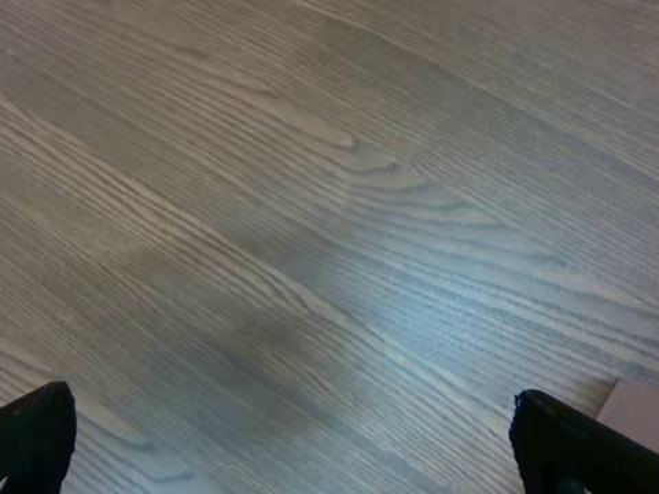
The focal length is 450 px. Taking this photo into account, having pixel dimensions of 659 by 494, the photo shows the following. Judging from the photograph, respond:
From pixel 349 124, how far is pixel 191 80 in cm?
13.9

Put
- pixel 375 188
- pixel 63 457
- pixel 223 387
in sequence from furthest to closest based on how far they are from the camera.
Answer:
pixel 375 188
pixel 223 387
pixel 63 457

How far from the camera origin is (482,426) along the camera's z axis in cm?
33.3

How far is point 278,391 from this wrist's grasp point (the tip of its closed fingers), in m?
0.25

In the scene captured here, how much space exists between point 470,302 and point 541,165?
12.3 cm

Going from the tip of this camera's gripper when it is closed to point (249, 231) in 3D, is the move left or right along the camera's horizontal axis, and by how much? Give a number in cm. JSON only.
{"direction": "left", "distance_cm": 5.6}

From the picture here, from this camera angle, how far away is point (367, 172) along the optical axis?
35.9cm

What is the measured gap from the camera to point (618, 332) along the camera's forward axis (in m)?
0.34

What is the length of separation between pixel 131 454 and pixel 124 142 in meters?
0.25

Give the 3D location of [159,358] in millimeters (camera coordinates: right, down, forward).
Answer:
(-132, 87, 336)

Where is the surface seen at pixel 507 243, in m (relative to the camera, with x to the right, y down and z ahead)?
(0.136, -0.003, 0.353)

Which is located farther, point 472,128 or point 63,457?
point 472,128

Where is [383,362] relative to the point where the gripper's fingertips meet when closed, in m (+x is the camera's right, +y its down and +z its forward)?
(0.048, 0.053, 0.244)

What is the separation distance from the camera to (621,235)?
0.35 metres

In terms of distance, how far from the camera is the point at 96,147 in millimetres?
359

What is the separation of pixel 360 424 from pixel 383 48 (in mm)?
301

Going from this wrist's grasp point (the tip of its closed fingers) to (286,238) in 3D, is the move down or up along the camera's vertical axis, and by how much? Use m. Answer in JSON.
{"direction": "up", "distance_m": 0.041}

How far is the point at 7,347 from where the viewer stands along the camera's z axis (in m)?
0.34

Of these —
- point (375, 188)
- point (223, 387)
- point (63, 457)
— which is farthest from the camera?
point (375, 188)

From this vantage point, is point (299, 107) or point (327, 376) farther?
point (299, 107)

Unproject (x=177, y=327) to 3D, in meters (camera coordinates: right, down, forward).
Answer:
(-0.119, 0.063, 0.340)

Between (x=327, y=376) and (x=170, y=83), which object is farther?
(x=170, y=83)

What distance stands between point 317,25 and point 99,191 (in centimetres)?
23.0

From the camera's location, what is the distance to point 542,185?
1.179 ft

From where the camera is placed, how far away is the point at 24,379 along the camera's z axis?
1.091ft

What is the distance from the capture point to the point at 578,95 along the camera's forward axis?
0.37 metres

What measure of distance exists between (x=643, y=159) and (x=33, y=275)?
1.618 ft
